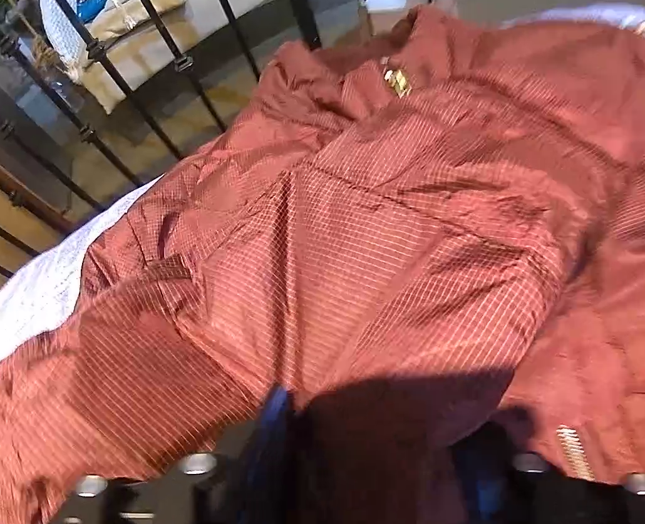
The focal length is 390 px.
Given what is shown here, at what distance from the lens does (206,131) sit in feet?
3.339

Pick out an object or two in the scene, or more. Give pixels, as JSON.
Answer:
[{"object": "small metal fitting", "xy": [398, 82]}]

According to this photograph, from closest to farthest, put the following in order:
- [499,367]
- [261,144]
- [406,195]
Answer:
1. [499,367]
2. [406,195]
3. [261,144]

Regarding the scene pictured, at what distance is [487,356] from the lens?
97mm

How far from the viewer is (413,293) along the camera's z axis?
0.113 metres

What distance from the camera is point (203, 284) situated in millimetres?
152

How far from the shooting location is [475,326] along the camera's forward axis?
10.0 cm

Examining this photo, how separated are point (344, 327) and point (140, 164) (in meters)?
1.125

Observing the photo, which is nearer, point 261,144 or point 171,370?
point 171,370

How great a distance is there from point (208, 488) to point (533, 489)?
0.064 metres

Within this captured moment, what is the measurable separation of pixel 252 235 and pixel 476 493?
0.118 metres

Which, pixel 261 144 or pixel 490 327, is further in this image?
pixel 261 144

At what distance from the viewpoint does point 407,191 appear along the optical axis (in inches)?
5.34

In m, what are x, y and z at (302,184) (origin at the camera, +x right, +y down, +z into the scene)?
(-0.008, -0.031, 0.152)

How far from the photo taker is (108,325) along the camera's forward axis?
13.5cm

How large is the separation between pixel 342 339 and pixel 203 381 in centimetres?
5.5

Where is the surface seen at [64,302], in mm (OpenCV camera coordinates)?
(-230, 31, 282)

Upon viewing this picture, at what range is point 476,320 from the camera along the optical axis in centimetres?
10.0
